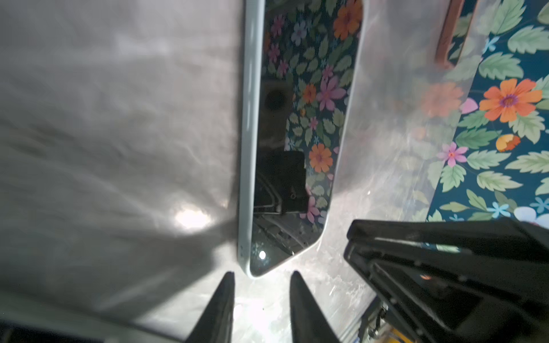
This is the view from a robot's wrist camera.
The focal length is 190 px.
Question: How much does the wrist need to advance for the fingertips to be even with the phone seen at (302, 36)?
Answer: 1.9 in

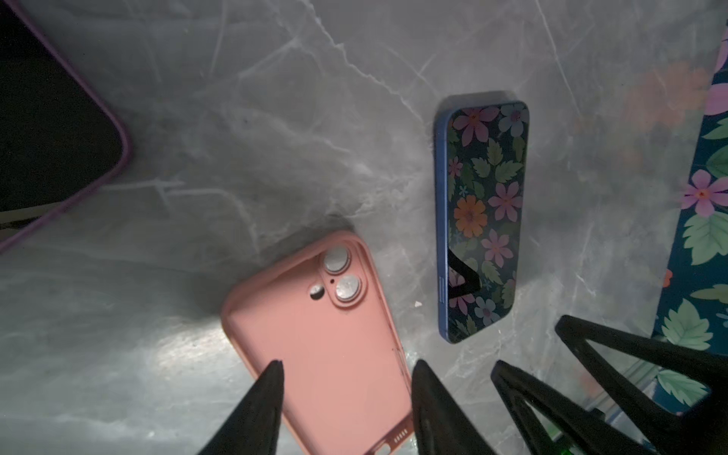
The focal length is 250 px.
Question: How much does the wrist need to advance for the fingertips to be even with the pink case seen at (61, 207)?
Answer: 0.7 in

